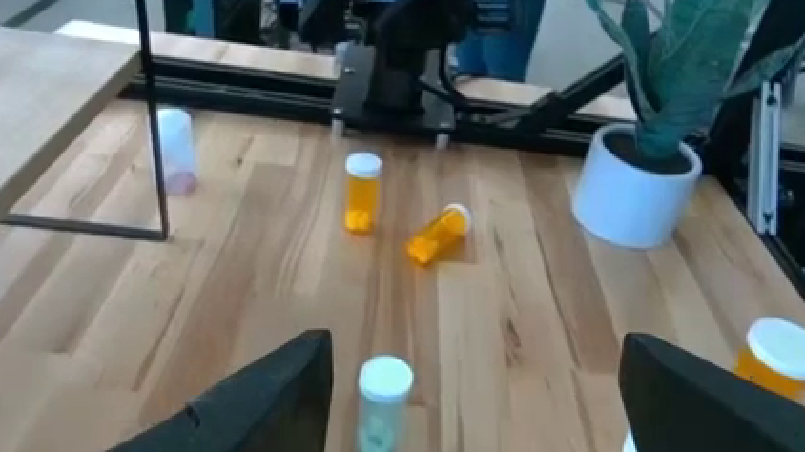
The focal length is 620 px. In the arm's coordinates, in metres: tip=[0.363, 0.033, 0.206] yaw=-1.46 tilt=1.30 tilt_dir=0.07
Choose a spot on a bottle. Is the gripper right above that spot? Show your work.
Bottle: pixel (439, 237)
Spot straight below the gripper: below the picture
Offset right in the picture ~ 0.020 m
Offset up in the picture ~ 0.334 m
Picture right, in the arm's axes = (cos(yaw), sin(yaw)) = (cos(-1.46), sin(-1.46)) = (0.111, -0.994)
Picture up, in the arm's axes = (-sin(yaw), cos(yaw)) = (0.994, 0.111)
Move = offset right * picture right + offset up * picture up = 0.020 * (0.111, -0.994) + 0.334 * (0.994, 0.111) = (0.334, 0.017) m
Target = tip + move = (0.363, 0.033) + (0.334, 0.017) = (0.697, 0.050) m
Length of the move = sqrt(0.334**2 + 0.017**2) = 0.334 m
Lined up (within 0.02 m)? 0.334 >= 0.02, so no
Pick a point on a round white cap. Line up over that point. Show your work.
Round white cap: pixel (363, 164)
Spot straight below the gripper: below the picture
Offset right in the picture ~ -0.046 m
Offset up in the picture ~ 0.352 m
Picture right, in the arm's axes = (cos(yaw), sin(yaw)) = (cos(-1.46), sin(-1.46)) = (0.111, -0.994)
Picture up, in the arm's axes = (-sin(yaw), cos(yaw)) = (0.994, 0.111)
Move = offset right * picture right + offset up * picture up = -0.046 * (0.111, -0.994) + 0.352 * (0.994, 0.111) = (0.345, 0.085) m
Target = tip + move = (0.363, 0.033) + (0.345, 0.085) = (0.708, 0.118) m
Length of the move = sqrt(0.345**2 + 0.085**2) = 0.355 m
Lined up to begin with (within 0.02 m)? 0.355 >= 0.02, so no
